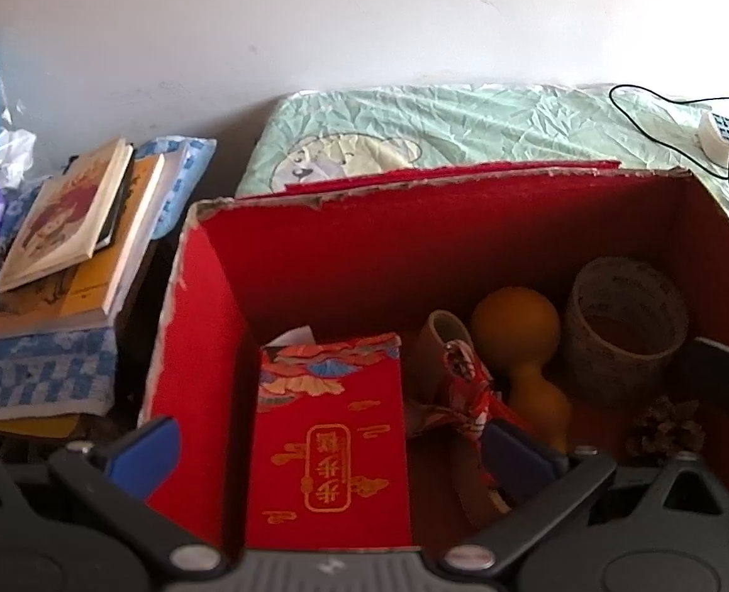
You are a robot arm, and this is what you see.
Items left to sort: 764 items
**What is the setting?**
Indoors, beside a pale wall

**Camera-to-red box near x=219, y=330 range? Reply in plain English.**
It's 24.9 cm away.

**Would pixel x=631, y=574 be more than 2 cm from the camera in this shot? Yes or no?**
Yes.

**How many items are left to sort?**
There are 764 items left to sort.

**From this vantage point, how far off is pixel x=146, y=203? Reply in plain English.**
Somewhere near 46.2 cm.

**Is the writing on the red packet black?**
No, the writing on it is gold.

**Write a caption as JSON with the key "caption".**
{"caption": "A gripper reaches toward an open red box holding assorted objects"}

